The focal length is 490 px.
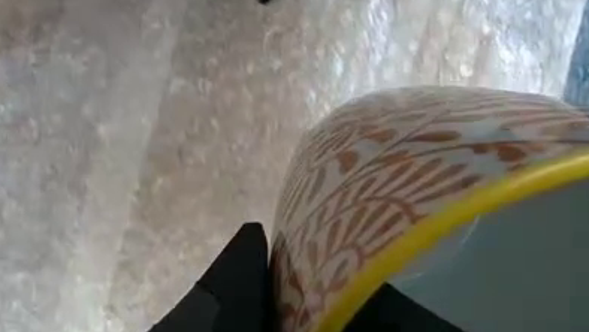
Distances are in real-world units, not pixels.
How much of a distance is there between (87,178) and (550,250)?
0.153 meters

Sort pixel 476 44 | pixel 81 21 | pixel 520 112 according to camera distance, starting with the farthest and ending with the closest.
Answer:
pixel 476 44 → pixel 81 21 → pixel 520 112

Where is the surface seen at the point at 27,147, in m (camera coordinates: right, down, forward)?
(-0.100, -0.007, 0.171)

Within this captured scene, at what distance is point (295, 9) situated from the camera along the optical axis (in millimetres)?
204

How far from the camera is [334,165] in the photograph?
0.329 feet

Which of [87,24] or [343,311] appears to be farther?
[87,24]

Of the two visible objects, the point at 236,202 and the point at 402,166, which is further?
the point at 236,202

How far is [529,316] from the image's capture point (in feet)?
0.408

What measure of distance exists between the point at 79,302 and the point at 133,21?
4.41 inches

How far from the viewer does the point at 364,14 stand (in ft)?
0.706

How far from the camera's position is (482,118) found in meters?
0.087

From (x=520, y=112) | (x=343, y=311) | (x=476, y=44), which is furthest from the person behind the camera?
(x=476, y=44)

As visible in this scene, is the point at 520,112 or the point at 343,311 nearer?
the point at 343,311

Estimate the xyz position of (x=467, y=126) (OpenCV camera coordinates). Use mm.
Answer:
(29, -7, 86)

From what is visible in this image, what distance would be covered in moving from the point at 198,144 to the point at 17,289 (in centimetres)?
8.9

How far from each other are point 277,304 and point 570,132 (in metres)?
0.048

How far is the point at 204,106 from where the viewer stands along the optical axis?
193 millimetres

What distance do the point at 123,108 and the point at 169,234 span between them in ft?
0.175

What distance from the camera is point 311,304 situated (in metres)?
0.067

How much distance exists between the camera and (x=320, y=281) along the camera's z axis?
0.068 meters

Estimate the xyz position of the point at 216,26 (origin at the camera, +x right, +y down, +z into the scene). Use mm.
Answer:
(-32, -57, 193)

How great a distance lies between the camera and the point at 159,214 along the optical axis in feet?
0.623

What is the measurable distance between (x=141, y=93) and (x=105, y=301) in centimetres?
8.4
